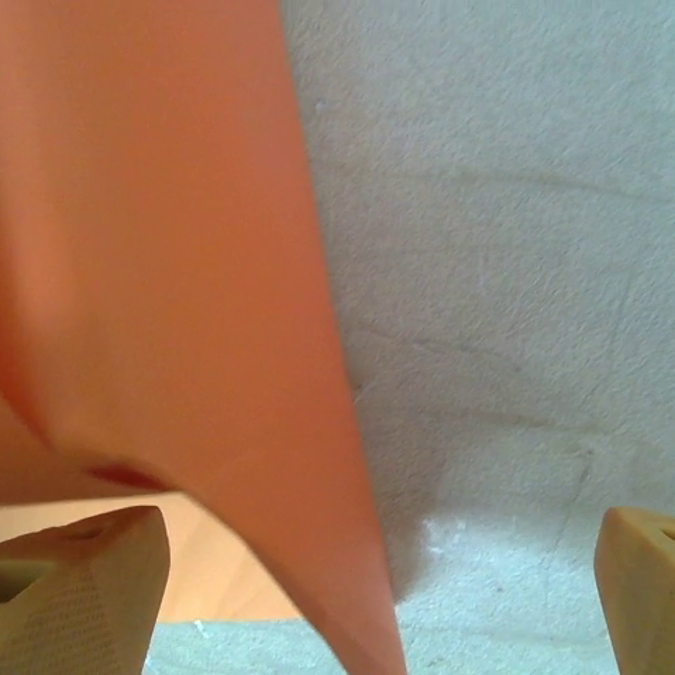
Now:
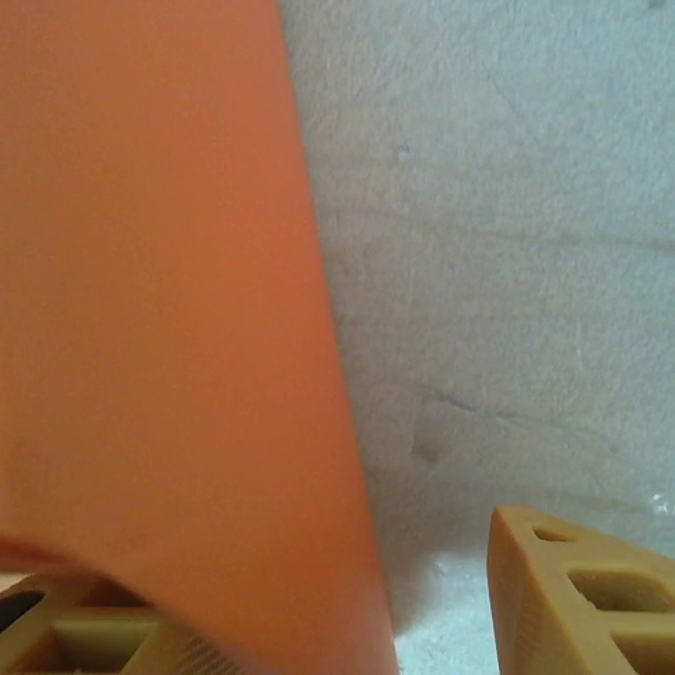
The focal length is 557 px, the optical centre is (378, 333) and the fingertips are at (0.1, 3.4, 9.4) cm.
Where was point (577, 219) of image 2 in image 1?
[473, 159]
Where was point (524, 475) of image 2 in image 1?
[440, 396]
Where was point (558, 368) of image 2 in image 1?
[464, 296]
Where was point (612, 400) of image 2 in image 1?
[513, 324]
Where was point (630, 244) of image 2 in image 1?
[521, 180]
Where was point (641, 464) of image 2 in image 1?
[541, 381]
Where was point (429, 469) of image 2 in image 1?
[355, 396]
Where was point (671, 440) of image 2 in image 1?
[566, 358]
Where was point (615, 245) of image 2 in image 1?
[507, 182]
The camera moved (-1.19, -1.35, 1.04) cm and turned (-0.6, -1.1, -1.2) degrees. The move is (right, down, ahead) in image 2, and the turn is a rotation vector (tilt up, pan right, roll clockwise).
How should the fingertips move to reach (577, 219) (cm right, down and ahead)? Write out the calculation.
In image 1: (473, 159)
Lens distortion: small
Without the rotation = (473, 159) rotated by (0.6, 1.1, 1.2) degrees = (488, 154)
Disparity in x = 488 - 577 = -89 px
Pixels from centre = 488 - 378 = 110 px
Depth = (focal length × move right - pixels from centre × move ahead) / disparity = (557 × (-1.19) - 110 × 1.04) / (-89) = (-662.83 - 114.4) / (-89) = -777.23 / (-89) = 8.7 cm
Right of the camera = (x - centre x) × depth / focal length = (577 - 378) × 8.7 / 557 = 3.1 cm
Down from the camera = (y - centre y) × depth / focal length = (219 - 333) × 8.7 / 557 = -1.8 cm
Offset = (right, down, depth) - fingertips = (3.1, -1.8, 8.7) - (0.1, 3.4, 9.4) = (3.0, -5.2, -0.7) cm
Between the fingers? no
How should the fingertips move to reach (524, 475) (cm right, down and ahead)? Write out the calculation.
In image 1: (440, 396)
Lens distortion: small
Without the rotation = (440, 396) rotated by (0.6, 1.1, 1.2) degrees = (449, 392)
Disparity in y = 392 - 475 = -83 px
Pixels from centre = 392 - 333 = 59 px
Depth = (focal length × move down - pixels from centre × move ahead) / disparity = (557 × (-1.35) - 59 × 1.04) / (-83) = (-751.95 - 61.36) / (-83) = -813.31 / (-83) = 9.8 cm
Right of the camera = (x - centre x) × depth / focal length = (524 - 378) × 9.8 / 557 = 2.6 cm
Down from the camera = (y - centre y) × depth / focal length = (475 - 333) × 9.8 / 557 = 2.5 cm
Offset = (right, down, depth) - fingertips = (2.6, 2.5, 9.8) - (0.1, 3.4, 9.4) = (2.5, -0.9, 0.4) cm
Between the fingers? maybe
